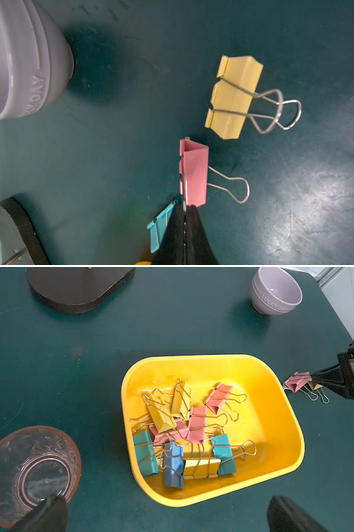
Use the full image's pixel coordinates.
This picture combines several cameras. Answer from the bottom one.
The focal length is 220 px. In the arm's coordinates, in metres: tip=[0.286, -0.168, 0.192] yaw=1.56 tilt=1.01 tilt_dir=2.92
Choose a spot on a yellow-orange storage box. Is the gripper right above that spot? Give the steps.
Yellow-orange storage box: at (273, 433)
Going straight down, the gripper lands at: (116, 511)
Offset right in the image ≈ 0.225 m
Offset up in the image ≈ 0.100 m
Image right, in the arm's axes = (cos(yaw), sin(yaw)) = (cos(1.56), sin(1.56)) = (0.011, 1.000)
Image up, in the arm's axes = (-sin(yaw), cos(yaw)) = (-1.000, 0.011)
Move = offset right × image right + offset up × image up = 0.225 × (0.011, 1.000) + 0.100 × (-1.000, 0.011) = (-0.098, 0.226) m
Goal = tip + move = (0.286, -0.168) + (-0.098, 0.226) = (0.188, 0.058) m
Distance to move = √((-0.098)² + 0.226²) = 0.246 m
Lined up (within 0.02 m)? 0.246 ≥ 0.02, so no
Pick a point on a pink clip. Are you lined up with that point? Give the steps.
Pink clip: at (296, 382)
Going straight down, the gripper lands at: (116, 511)
Offset right in the image ≈ 0.314 m
Offset up in the image ≈ 0.204 m
Image right, in the arm's axes = (cos(yaw), sin(yaw)) = (cos(1.56), sin(1.56)) = (0.011, 1.000)
Image up, in the arm's axes = (-sin(yaw), cos(yaw)) = (-1.000, 0.011)
Move = offset right × image right + offset up × image up = 0.314 × (0.011, 1.000) + 0.204 × (-1.000, 0.011) = (-0.201, 0.316) m
Goal = tip + move = (0.286, -0.168) + (-0.201, 0.316) = (0.085, 0.148) m
Distance to move = √((-0.201)² + 0.316²) = 0.375 m
Lined up (within 0.02 m)? 0.375 ≥ 0.02, so no
